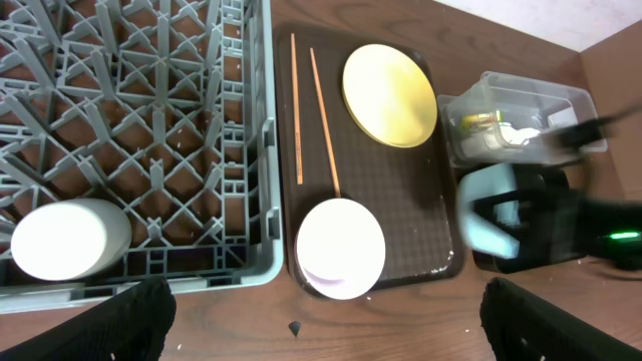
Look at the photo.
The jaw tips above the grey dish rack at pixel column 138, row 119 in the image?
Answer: No.
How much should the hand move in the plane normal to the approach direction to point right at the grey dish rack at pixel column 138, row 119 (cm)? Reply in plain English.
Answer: It's 21 cm to the left and 3 cm down.
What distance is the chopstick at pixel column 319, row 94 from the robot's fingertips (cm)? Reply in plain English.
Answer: Something like 43 cm.
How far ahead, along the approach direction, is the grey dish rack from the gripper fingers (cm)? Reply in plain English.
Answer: I'd say 29 cm.
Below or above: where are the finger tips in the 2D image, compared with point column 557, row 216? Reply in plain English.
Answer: In the 2D image, the finger tips are below point column 557, row 216.
